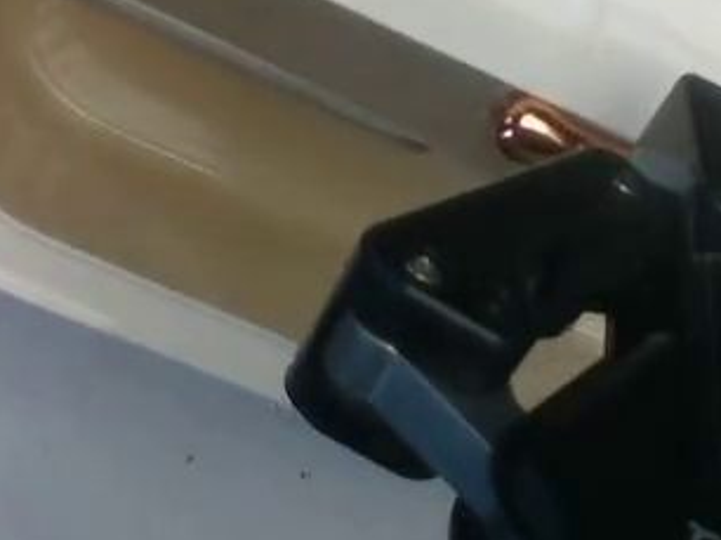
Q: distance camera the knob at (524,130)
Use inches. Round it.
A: About 11 inches.
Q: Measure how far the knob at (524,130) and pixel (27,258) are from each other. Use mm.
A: It's about 184 millimeters.
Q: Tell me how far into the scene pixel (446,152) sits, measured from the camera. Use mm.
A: 287 millimeters, roughly.
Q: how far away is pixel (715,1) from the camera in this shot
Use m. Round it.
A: 0.28 meters.
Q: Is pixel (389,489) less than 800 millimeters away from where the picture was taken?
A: Yep
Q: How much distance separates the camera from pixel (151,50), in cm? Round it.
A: About 53 centimeters.
